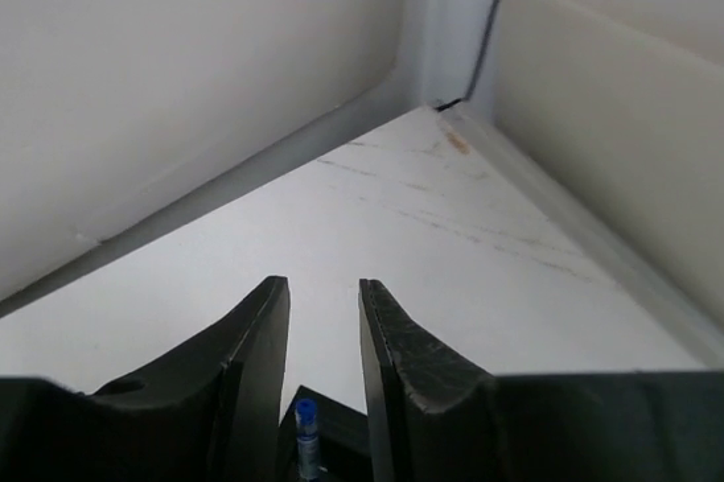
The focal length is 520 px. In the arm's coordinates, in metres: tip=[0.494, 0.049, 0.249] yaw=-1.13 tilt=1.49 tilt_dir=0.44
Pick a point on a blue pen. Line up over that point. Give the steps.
Blue pen: at (307, 408)
Spot straight below the gripper: (323, 396)
Gap right in the picture ~ -0.007 m
Gap up in the picture ~ -0.009 m
Picture right, in the arm's axes = (cos(yaw), sin(yaw)) = (cos(-1.13), sin(-1.13)) = (0.427, -0.904)
Picture up, in the arm's axes = (-sin(yaw), cos(yaw)) = (0.904, 0.427)
Move = gap right * picture right + gap up * picture up = -0.007 * (0.427, -0.904) + (-0.009) * (0.904, 0.427) = (-0.011, 0.002) m
New position = tip + move = (0.494, 0.049) + (-0.011, 0.002) = (0.483, 0.051) m
Distance to move = sqrt((-0.011)**2 + 0.002**2) = 0.011 m
Lined up before the move (within 0.02 m)? 0.011 < 0.02, so yes
